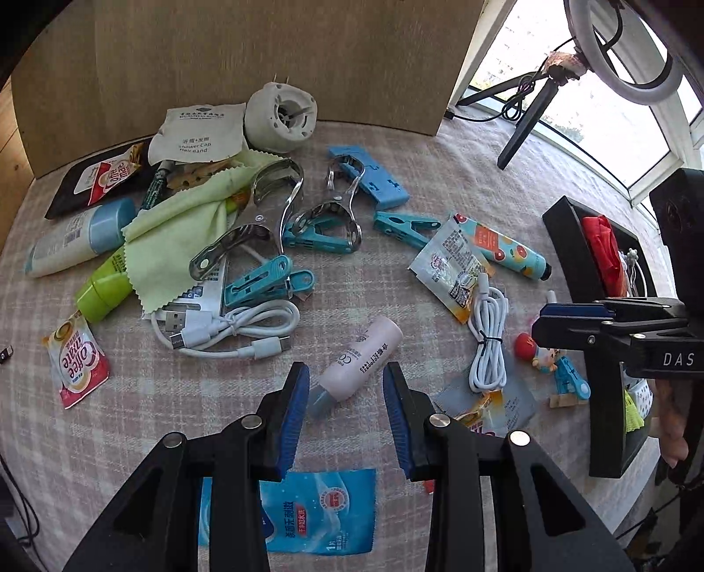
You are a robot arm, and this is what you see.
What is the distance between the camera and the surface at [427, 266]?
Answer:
Estimated at 0.180m.
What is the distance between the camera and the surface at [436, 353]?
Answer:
Estimated at 0.173m.
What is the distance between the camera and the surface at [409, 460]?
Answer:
Estimated at 0.066m.
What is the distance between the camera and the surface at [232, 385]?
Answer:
Estimated at 0.142m.
